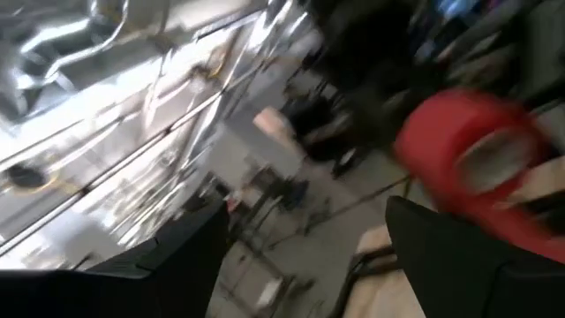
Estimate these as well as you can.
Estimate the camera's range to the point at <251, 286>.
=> 3.14 meters.
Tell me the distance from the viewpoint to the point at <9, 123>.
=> 2.10 meters.
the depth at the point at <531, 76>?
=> 0.68 meters.
